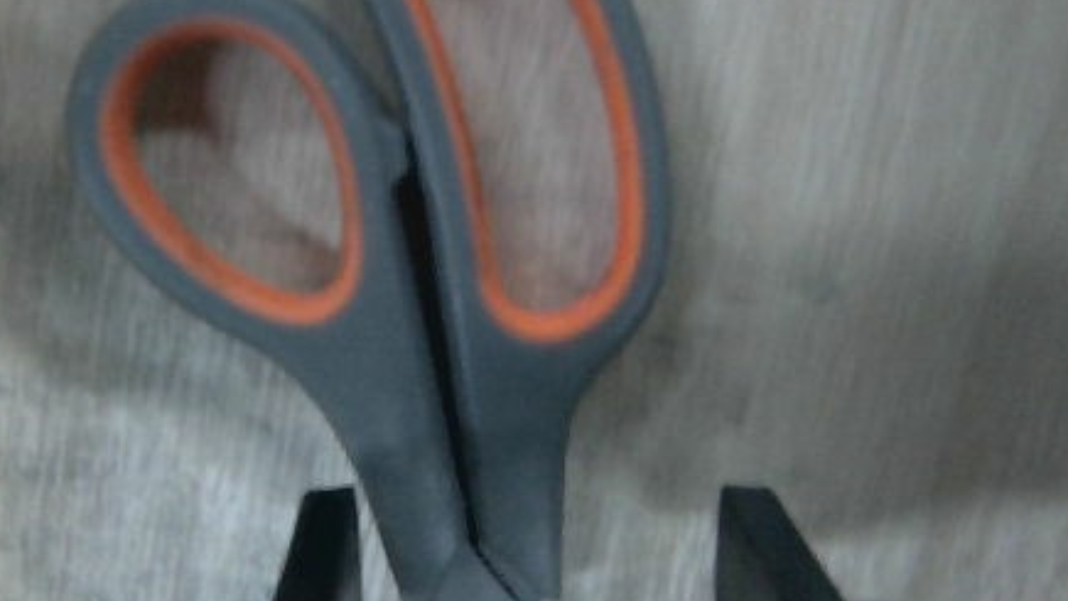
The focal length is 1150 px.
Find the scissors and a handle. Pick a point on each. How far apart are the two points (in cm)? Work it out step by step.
Scissors: pixel (445, 381), depth ~ 15.9 cm
Handle: pixel (521, 359), depth ~ 15.5 cm
Gap in the image plane ~ 1.1 cm
Depth gap = 15.9 - 15.5 = 0.4 cm
Total distance = sqrt(gap in the image plane**2 + depth gap**2) = sqrt(1.1**2 + 0.4**2) = 1.2 cm
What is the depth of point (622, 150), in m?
0.16
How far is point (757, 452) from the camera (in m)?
0.17
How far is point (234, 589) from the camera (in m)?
0.17
